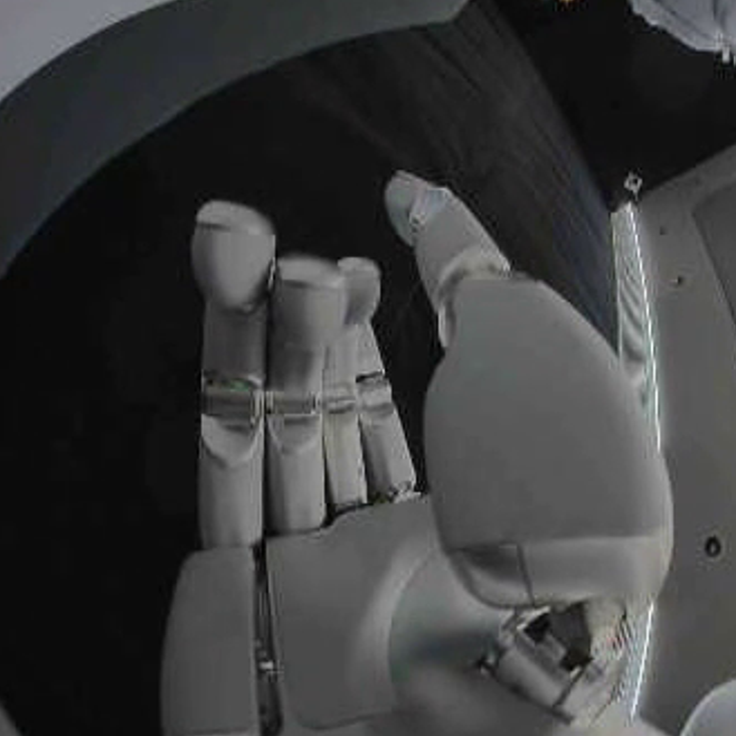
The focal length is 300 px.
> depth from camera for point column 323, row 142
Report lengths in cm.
67.0 centimeters
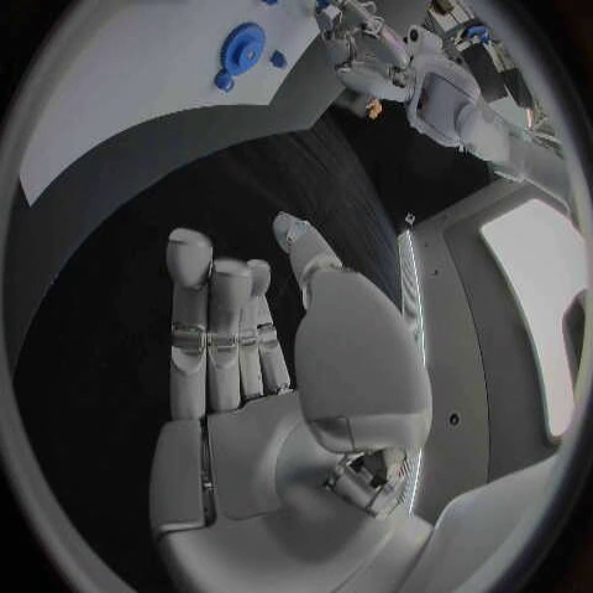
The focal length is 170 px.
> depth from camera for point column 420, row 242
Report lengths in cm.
202.3 centimeters
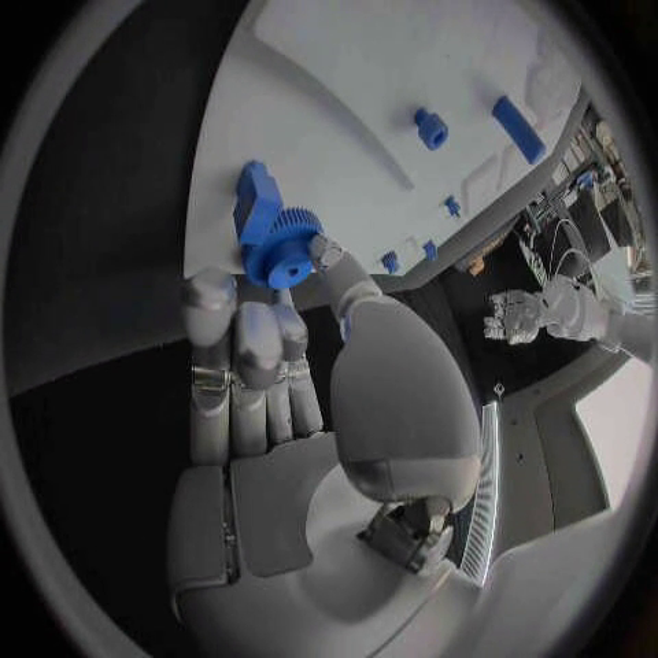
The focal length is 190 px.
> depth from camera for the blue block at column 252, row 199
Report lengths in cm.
6.4 centimeters
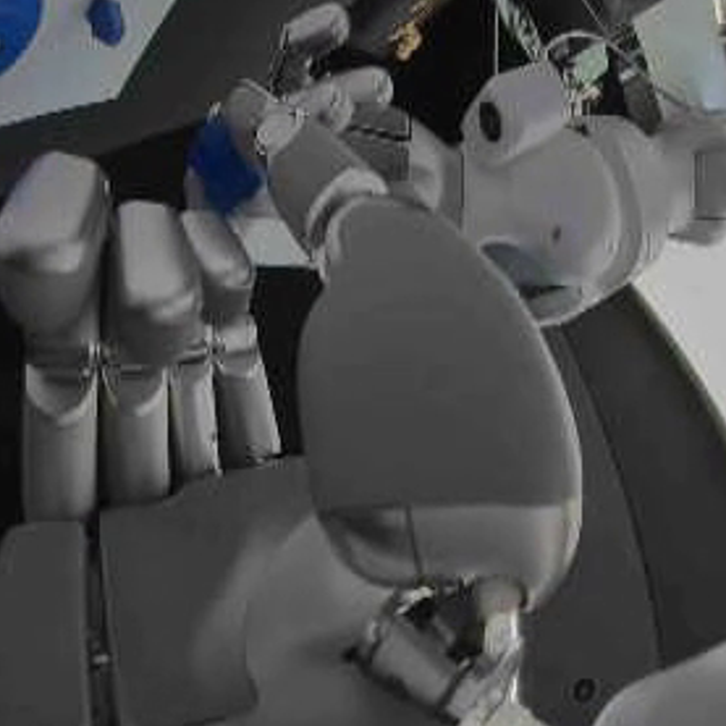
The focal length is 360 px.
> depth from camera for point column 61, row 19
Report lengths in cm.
9.8 centimeters
